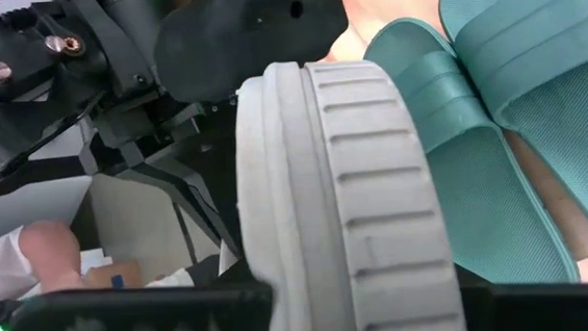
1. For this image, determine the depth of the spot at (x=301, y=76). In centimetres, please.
8.1cm.
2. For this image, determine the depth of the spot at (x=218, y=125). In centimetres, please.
15.7cm.
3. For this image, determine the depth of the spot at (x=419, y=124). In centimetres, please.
25.5cm.
